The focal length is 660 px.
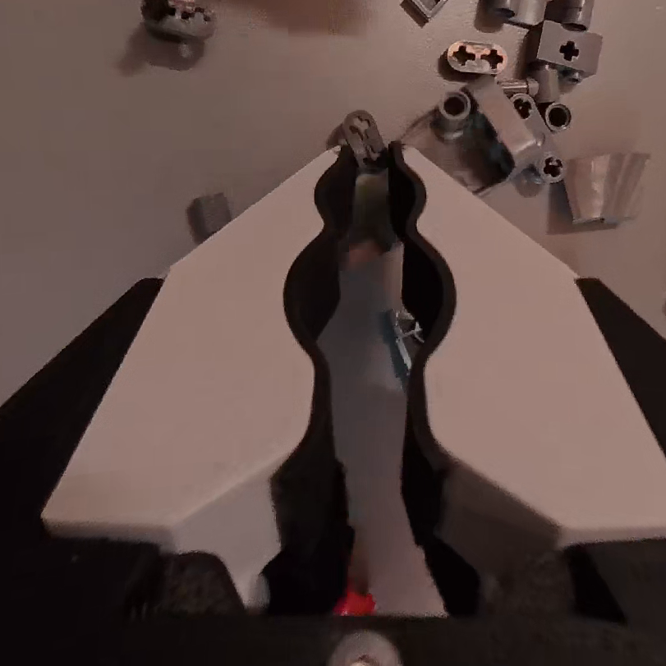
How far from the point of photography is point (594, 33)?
0.147m

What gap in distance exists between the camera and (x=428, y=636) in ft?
0.185

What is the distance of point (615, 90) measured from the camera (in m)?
0.159

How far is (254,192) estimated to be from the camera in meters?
0.153

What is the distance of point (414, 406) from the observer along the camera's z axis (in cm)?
7.8

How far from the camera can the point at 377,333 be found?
0.162 metres

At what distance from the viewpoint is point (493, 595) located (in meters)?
0.083
